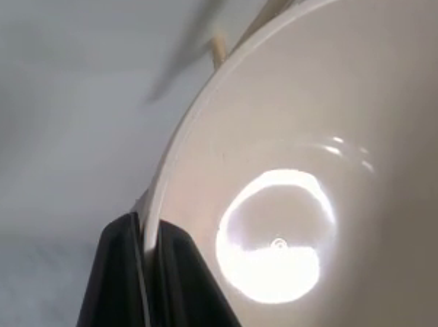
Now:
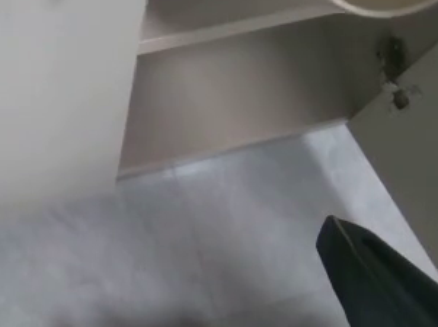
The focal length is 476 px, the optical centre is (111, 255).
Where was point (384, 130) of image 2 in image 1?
hidden
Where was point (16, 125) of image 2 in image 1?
[62, 182]
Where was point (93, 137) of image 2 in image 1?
[112, 201]
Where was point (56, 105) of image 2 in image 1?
[101, 174]
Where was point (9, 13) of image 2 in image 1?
[113, 113]
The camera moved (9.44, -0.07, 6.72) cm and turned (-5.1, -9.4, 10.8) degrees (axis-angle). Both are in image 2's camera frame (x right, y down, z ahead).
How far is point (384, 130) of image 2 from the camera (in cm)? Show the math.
Same point in image 1: hidden, so can't triangulate
Depth ≈ 61.8 cm
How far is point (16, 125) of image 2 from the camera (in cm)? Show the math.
Same point in image 1: (62, 182)
Lens distortion: small
Corrected for the turn = (62, 182) rotated by (5.1, 9.4, -10.8) degrees = (123, 142)
Shift in x = 123 - 16 = 107 px
Pixels from centre = 123 - 111 = 12 px
Depth = (focal length * move right - pixels from centre * move ahead) / shift = (476 * 9.44 - 12 * 6.72) / 107 = (4493.44 - 80.64) / 107 = 4412.8 / 107 = 41.2 cm
